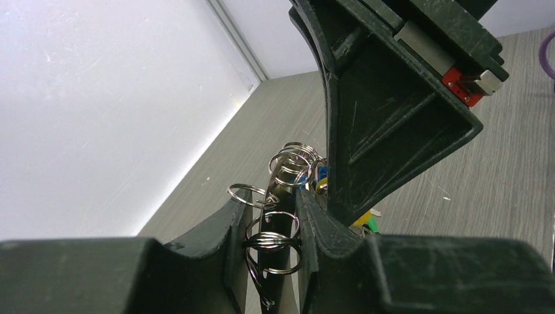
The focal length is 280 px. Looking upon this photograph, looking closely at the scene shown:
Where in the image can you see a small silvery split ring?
(273,241)

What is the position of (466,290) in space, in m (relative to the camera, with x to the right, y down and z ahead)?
(0.020, 0.014, 0.030)

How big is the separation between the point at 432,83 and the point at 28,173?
0.702 metres

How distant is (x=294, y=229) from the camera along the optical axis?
0.129 metres

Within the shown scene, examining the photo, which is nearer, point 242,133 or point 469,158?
point 469,158

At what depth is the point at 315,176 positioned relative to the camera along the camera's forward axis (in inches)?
6.05

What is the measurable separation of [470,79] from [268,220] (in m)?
0.104

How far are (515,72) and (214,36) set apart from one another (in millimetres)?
705

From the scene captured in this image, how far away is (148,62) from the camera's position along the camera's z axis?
0.692m

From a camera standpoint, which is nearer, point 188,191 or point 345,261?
point 345,261

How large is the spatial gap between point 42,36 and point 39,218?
36.0 centimetres

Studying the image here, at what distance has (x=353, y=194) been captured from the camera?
0.142 meters

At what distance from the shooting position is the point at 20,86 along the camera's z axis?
0.533 metres

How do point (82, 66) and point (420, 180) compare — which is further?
point (82, 66)

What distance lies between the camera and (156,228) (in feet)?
2.103

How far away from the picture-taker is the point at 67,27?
1.895 feet

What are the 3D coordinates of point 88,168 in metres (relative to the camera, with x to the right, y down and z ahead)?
(-0.415, 0.021, 0.617)

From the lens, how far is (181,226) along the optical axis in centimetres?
59.7
